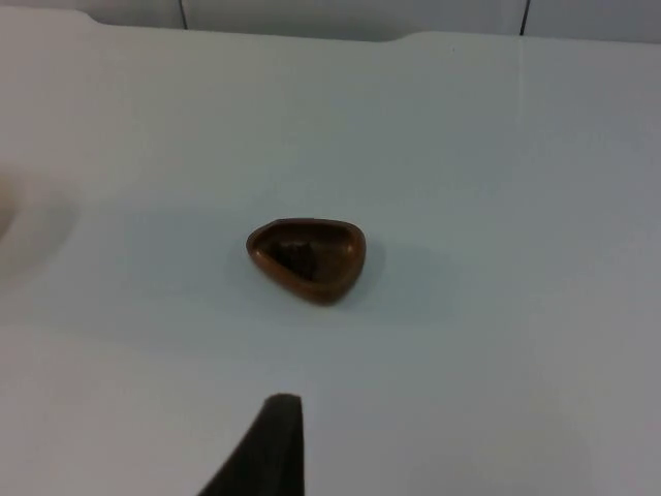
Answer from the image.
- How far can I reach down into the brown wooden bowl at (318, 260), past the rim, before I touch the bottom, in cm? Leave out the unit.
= 1.6
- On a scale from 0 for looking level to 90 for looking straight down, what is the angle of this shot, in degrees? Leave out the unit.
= 48
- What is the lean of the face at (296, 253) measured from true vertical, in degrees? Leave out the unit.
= 81
